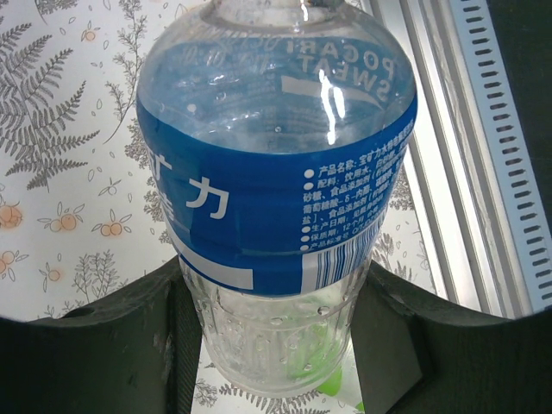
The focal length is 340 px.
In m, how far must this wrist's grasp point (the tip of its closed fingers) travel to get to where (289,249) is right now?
0.08

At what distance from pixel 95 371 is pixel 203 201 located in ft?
0.12

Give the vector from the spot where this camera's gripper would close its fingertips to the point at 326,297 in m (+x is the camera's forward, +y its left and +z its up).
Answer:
(-0.057, -0.014, -0.006)

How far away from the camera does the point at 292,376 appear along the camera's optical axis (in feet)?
0.39

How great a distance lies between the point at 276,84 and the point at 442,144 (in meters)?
0.30

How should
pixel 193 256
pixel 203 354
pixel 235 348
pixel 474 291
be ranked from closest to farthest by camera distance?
pixel 193 256
pixel 235 348
pixel 203 354
pixel 474 291

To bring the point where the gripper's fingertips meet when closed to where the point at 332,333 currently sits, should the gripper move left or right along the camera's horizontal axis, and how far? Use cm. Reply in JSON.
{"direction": "right", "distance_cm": 1.8}

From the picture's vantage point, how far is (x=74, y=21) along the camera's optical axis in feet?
0.92

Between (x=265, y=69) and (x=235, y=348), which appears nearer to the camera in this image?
(x=265, y=69)

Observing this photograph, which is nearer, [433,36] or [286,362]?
[286,362]

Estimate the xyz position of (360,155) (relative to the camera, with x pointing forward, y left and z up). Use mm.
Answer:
(61, -16, 9)

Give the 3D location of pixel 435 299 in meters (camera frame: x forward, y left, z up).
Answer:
(0.084, -0.041, -0.023)

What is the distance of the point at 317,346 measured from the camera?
4.28 inches

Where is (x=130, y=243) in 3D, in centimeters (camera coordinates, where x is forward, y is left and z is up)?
(27.3, 11.5, -2.9)

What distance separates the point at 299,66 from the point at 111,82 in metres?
0.27

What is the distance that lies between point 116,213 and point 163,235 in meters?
0.04

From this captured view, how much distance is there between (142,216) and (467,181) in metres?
0.29

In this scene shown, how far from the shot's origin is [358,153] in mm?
61

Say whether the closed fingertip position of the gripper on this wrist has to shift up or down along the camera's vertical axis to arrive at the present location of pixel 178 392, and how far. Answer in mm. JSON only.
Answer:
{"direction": "down", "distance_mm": 38}

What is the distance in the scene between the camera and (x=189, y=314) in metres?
0.11

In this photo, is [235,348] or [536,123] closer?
[235,348]

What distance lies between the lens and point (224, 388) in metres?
0.28

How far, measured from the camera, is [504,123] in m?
0.32

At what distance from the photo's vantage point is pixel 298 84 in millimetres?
67

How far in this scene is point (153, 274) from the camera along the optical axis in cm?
10.7

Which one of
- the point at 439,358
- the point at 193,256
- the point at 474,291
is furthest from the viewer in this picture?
the point at 474,291

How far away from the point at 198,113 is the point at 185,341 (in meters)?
0.08
